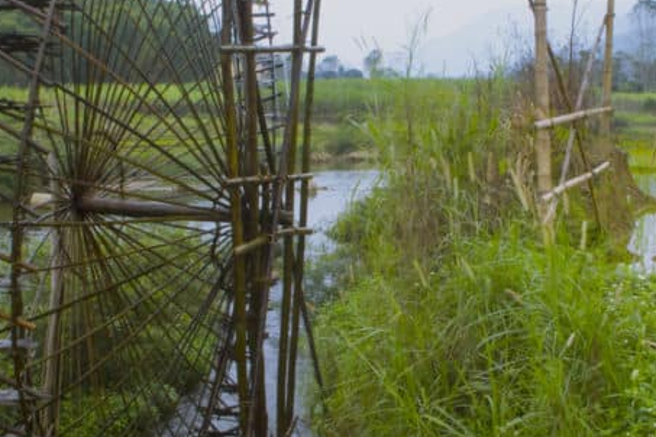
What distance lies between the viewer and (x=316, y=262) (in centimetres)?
1074

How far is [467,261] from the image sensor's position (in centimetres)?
610

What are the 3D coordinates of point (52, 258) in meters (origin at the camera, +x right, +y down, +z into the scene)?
(-1.59, 0.23, 5.88)

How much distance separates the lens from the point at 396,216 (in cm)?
709

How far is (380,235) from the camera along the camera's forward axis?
25.9 feet

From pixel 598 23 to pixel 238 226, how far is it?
643 centimetres

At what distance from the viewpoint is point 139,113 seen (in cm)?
628

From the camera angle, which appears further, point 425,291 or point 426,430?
point 425,291

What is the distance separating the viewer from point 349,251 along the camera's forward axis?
10.8 metres

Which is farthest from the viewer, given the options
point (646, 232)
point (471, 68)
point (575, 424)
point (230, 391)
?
point (646, 232)

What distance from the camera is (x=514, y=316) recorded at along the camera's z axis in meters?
5.35

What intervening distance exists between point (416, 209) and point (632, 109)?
22.5 m

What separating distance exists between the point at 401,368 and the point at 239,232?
118 cm

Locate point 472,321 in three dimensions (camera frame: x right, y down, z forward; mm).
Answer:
(802, 574, 5333)

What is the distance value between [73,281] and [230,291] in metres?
1.02

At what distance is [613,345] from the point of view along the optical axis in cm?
521

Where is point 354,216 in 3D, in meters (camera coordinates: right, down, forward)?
(0.34, -0.03, 12.36)

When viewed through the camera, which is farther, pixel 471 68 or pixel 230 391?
pixel 471 68

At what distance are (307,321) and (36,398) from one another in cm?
174

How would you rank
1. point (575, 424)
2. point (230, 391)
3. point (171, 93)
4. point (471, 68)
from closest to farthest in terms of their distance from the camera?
1. point (575, 424)
2. point (230, 391)
3. point (471, 68)
4. point (171, 93)

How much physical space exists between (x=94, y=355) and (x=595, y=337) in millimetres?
3309

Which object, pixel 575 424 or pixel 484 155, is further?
pixel 484 155

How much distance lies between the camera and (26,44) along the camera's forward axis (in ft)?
16.4
